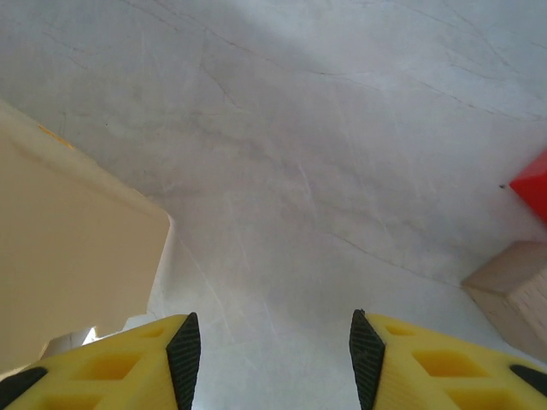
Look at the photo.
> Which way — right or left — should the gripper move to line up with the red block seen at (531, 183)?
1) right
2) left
1
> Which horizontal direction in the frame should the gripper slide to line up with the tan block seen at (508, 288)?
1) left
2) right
2
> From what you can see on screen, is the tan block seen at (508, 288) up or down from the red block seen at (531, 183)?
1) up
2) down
2
